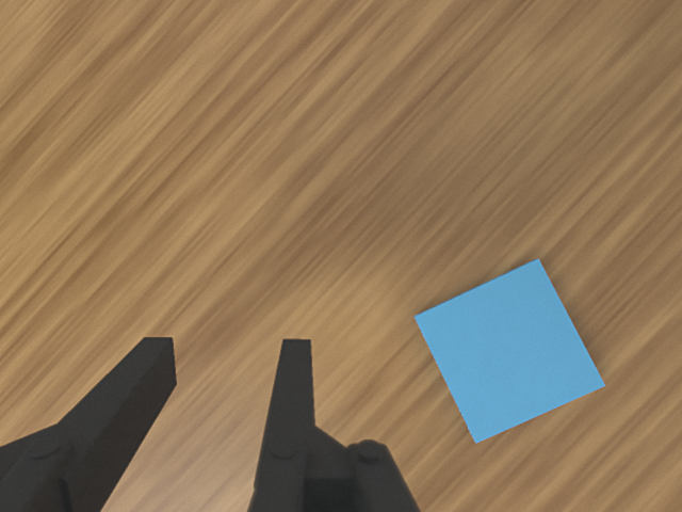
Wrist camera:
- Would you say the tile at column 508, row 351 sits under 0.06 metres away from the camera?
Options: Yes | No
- No
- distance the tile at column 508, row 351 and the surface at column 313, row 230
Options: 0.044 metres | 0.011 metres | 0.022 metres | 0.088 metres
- 0.088 metres
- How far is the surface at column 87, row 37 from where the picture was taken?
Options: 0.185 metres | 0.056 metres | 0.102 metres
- 0.185 metres
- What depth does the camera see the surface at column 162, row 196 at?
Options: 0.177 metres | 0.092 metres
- 0.177 metres
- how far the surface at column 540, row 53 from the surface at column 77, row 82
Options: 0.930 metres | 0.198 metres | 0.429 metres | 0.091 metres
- 0.198 metres
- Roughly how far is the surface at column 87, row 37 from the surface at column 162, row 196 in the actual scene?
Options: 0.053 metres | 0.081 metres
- 0.081 metres
